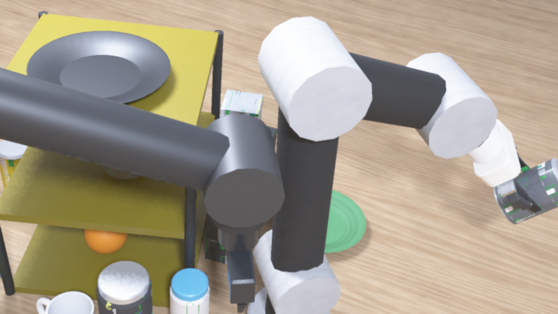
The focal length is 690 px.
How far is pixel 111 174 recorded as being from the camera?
1107 mm

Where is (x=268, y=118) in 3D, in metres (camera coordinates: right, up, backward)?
(-0.024, 0.089, -1.593)

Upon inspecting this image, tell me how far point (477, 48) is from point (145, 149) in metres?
1.468

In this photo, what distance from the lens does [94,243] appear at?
3.852 ft

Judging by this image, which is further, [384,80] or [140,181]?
[140,181]

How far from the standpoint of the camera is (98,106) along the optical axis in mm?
677

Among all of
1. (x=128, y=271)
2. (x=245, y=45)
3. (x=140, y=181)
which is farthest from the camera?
(x=245, y=45)

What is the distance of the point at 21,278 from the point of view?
3.789 ft

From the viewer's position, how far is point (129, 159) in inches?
27.12

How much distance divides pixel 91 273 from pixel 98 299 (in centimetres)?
18.0

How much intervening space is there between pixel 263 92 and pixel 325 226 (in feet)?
2.496

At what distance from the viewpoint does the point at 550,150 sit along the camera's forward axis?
1.598 meters

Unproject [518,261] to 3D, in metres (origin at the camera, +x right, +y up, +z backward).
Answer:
(0.458, -0.199, -1.312)

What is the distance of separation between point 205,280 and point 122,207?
0.565 ft

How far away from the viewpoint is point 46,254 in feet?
3.936

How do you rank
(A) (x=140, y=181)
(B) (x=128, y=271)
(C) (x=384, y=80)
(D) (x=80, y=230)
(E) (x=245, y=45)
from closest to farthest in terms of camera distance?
(C) (x=384, y=80) → (B) (x=128, y=271) → (A) (x=140, y=181) → (D) (x=80, y=230) → (E) (x=245, y=45)

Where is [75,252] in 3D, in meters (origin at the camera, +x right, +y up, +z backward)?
(-0.358, -0.168, -1.209)

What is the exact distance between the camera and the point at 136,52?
1078 millimetres

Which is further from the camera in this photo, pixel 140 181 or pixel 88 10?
pixel 88 10

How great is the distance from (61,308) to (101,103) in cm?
50.2

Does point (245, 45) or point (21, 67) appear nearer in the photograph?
point (21, 67)

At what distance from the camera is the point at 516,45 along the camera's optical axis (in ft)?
6.485

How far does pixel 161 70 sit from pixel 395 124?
365 millimetres
